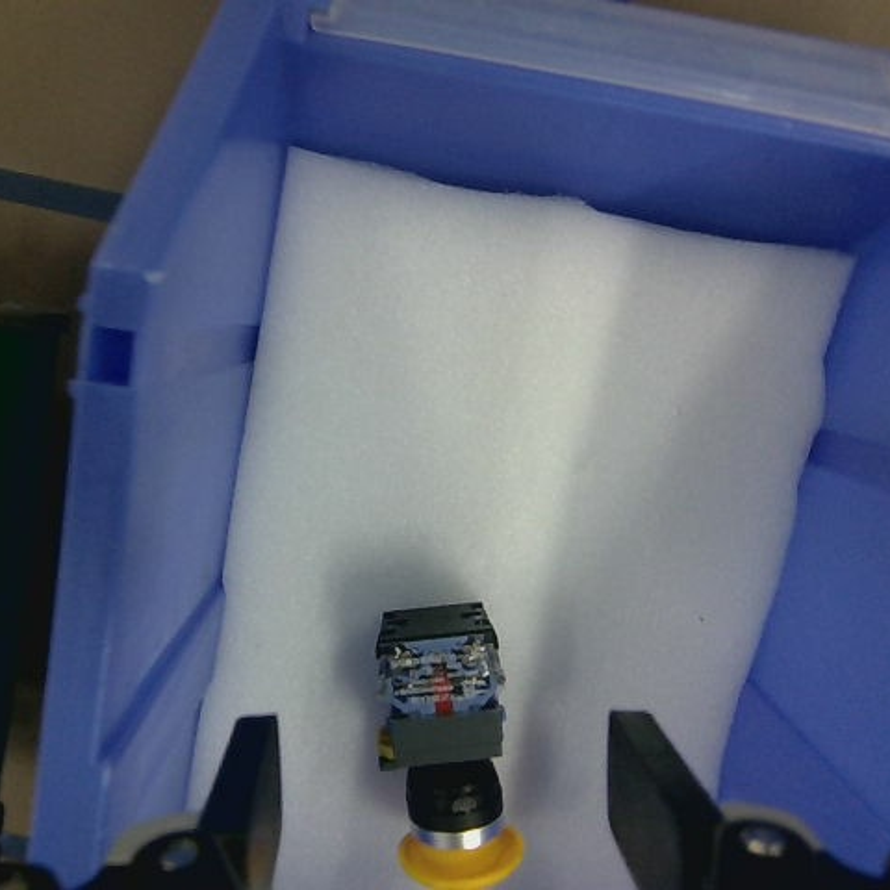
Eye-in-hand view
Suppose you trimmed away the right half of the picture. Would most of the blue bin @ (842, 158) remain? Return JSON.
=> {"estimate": "no"}
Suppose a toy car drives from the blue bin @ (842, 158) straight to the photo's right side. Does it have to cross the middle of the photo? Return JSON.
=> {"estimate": "no"}
